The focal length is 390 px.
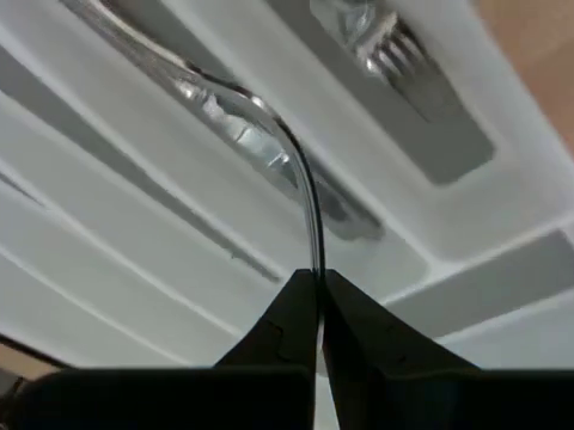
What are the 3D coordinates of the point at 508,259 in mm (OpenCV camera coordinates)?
(125, 25, 221)

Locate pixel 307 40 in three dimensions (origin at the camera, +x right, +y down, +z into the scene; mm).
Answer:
(8, -65, 145)

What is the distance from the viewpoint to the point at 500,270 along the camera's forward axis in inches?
8.92

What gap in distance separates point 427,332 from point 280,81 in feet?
0.680

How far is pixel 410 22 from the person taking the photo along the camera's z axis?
13.5 cm

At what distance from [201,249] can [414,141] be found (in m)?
0.131

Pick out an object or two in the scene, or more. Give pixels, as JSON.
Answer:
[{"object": "fork", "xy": [316, 239]}]

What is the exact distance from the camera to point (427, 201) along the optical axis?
0.574 feet

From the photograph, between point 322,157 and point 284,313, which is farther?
point 322,157

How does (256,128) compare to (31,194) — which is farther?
(31,194)

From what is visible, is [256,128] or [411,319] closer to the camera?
[256,128]

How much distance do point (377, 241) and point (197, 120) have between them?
0.104m

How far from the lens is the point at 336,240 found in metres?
0.203

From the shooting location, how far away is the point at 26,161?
0.190 metres

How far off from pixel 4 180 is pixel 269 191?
0.142 metres

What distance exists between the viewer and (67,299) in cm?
23.8

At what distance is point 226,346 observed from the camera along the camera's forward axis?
0.869ft

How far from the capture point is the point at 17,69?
0.160 metres
